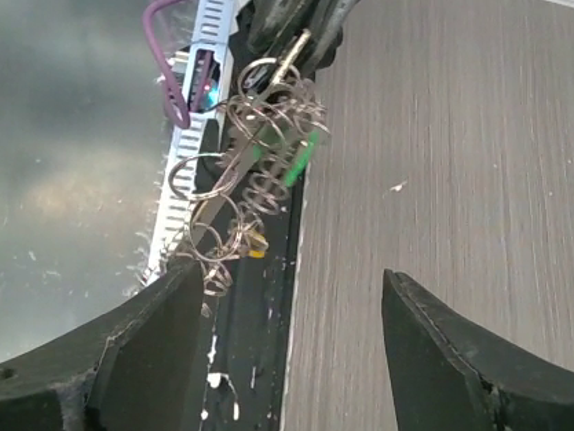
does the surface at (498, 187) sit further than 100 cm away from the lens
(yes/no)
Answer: No.
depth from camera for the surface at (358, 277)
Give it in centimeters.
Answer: 53.3 cm.
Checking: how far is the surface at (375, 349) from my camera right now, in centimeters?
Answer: 51.2 cm.
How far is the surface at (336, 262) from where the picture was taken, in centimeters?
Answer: 53.4 cm.
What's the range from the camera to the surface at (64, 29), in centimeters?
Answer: 56.4 cm.
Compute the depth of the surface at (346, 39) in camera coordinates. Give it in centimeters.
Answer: 63.1 cm.
